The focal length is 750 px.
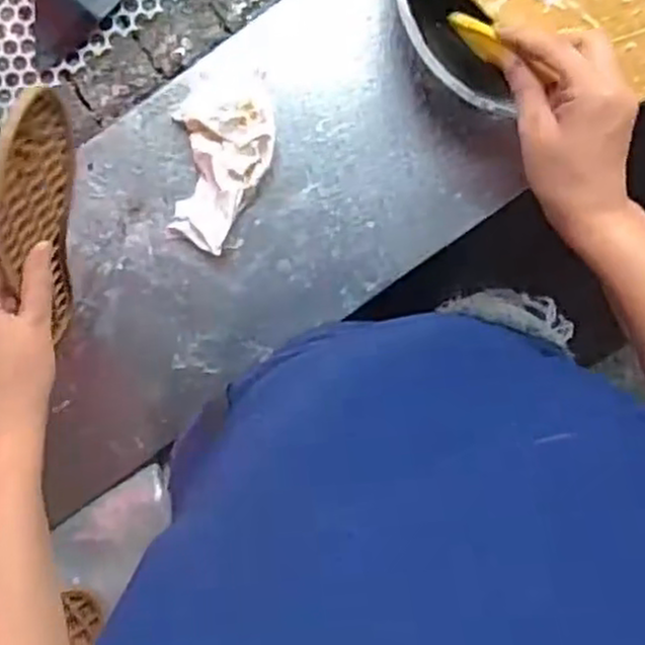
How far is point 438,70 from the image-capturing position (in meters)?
0.531

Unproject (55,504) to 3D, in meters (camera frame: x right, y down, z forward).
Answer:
(-0.213, 0.143, 0.599)

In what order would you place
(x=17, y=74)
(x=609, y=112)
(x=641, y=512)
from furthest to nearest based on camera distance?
(x=17, y=74), (x=609, y=112), (x=641, y=512)

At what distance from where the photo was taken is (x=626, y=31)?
1.752ft

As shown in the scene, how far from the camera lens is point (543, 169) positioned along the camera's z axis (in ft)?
1.541

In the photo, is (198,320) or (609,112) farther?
(198,320)

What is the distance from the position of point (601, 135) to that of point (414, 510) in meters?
0.267

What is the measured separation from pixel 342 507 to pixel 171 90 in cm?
39.3

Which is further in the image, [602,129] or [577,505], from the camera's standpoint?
[602,129]

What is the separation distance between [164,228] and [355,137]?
0.557 ft

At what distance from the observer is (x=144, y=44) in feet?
1.931

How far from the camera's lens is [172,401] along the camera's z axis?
608 millimetres

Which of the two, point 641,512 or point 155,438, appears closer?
point 641,512

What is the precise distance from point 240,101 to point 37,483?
30.2 cm

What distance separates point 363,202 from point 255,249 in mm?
95

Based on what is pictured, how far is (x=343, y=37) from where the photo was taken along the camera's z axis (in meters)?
0.587

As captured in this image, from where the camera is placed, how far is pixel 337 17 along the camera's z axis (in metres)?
0.588

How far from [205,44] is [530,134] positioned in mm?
282

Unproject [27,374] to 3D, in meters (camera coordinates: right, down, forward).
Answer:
(-0.181, 0.031, 0.451)

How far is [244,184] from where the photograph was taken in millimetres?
566

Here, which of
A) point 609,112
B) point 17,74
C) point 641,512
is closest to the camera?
point 641,512

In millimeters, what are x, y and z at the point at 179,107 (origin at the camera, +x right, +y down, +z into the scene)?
(-112, -168, 564)

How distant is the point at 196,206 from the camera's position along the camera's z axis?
1.907ft
